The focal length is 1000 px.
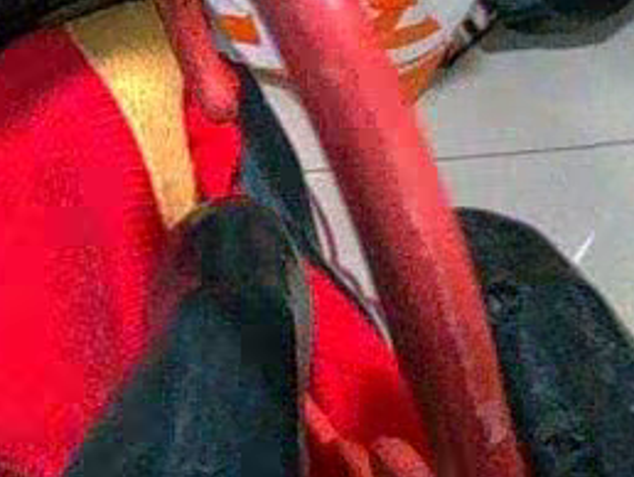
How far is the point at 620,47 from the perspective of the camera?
3.888 ft

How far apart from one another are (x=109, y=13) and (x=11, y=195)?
3.2 centimetres

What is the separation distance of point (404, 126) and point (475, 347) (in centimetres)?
1.4

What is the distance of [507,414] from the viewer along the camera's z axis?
6.3 cm

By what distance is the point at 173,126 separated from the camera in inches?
5.88

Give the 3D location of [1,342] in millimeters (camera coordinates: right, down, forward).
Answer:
(-46, 15, 144)

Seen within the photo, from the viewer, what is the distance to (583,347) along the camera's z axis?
0.224ft

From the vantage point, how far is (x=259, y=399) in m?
0.067

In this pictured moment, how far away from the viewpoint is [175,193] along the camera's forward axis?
146 millimetres

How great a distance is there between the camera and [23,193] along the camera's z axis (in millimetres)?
145

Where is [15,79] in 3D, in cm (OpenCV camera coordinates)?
(-4.5, -2.4, 14.5)

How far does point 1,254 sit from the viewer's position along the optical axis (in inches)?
5.72

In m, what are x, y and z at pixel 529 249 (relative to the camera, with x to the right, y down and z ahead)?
(0.016, 0.001, 0.078)

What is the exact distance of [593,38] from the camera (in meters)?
1.194
